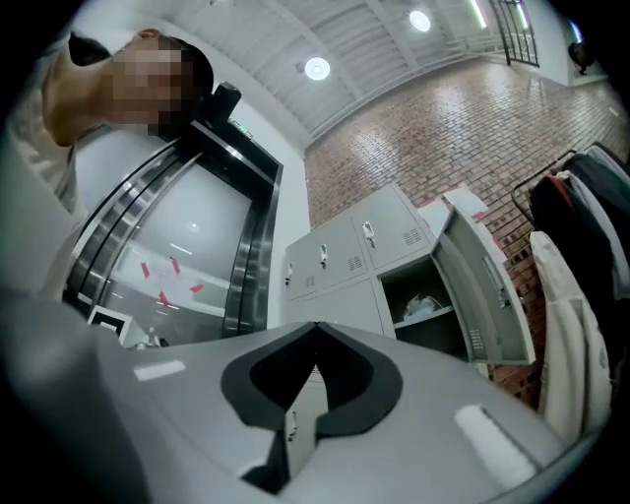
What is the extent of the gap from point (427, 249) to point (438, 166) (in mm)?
1019

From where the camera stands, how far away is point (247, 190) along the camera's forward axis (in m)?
1.402

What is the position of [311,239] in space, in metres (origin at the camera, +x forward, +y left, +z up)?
(0.997, 0.034, 0.069)

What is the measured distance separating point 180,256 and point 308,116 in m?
4.016

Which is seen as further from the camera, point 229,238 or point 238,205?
point 238,205

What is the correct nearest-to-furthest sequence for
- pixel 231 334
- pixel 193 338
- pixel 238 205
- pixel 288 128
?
pixel 193 338 < pixel 231 334 < pixel 238 205 < pixel 288 128

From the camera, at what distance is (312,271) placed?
2.848 feet

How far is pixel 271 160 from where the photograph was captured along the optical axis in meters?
1.690

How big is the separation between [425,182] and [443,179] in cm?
14.6

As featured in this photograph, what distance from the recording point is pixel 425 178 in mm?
1001

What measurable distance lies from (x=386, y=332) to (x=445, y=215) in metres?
0.881

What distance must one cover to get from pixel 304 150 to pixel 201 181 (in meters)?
2.943

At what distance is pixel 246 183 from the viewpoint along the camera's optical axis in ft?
4.582

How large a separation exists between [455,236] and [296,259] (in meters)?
0.865

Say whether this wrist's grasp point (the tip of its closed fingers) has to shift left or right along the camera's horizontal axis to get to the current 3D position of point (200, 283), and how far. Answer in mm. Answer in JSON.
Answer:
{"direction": "left", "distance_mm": 706}

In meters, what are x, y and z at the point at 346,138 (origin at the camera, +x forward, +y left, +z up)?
(2.137, -0.511, 1.883)

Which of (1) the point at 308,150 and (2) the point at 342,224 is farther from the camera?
(1) the point at 308,150

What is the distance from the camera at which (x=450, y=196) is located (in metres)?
0.821

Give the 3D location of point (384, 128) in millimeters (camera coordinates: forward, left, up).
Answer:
(1611, -935, 1680)

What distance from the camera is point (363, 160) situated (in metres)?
1.616

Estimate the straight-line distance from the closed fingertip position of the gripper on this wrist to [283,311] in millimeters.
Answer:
862

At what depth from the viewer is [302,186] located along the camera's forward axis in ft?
7.211

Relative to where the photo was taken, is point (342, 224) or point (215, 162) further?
point (215, 162)

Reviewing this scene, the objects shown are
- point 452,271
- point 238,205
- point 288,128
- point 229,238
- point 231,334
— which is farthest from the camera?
point 288,128

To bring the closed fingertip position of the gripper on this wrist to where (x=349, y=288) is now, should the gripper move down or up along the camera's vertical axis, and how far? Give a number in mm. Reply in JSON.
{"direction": "down", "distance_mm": 127}

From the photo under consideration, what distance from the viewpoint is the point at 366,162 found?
5.139 feet

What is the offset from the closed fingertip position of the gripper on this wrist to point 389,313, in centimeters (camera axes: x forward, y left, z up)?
(40.7, -28.6, -19.1)
